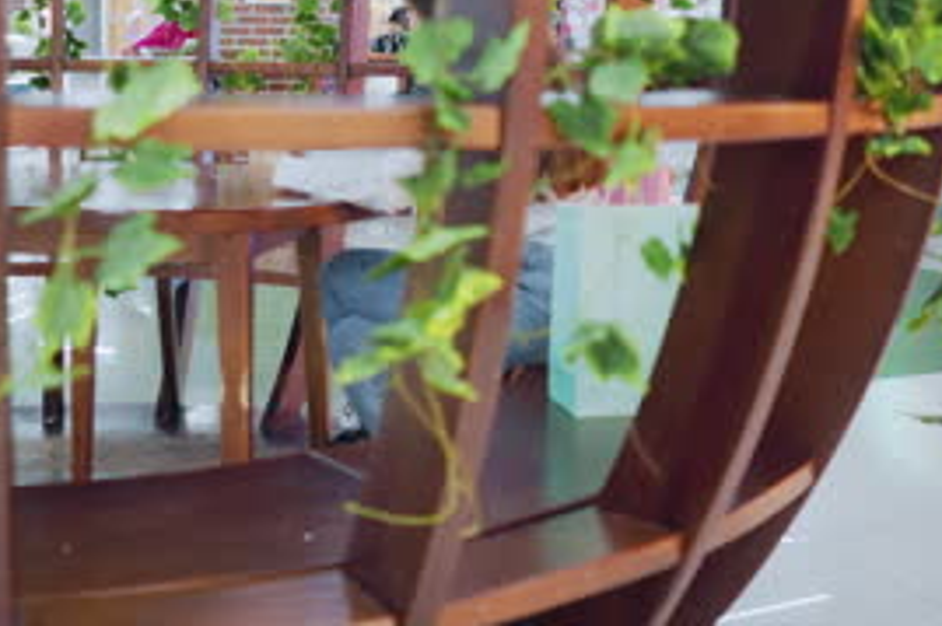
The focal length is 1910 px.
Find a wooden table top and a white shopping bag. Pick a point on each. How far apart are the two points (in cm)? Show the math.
Wooden table top: at (166, 204), depth: about 391.6 cm
White shopping bag: at (611, 295), depth: about 312.2 cm
Gap in the image plane: about 83.3 cm
Depth gap = 391.6 - 312.2 = 79.4 cm
Total distance = sqrt(gap in the image plane^2 + depth gap^2) = sqrt(83.3^2 + 79.4^2) = 115.1 cm
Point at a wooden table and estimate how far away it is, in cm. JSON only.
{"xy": [208, 253], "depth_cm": 409.7}
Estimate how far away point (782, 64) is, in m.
2.487
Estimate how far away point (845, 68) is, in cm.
242.0
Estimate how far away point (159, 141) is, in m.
2.156
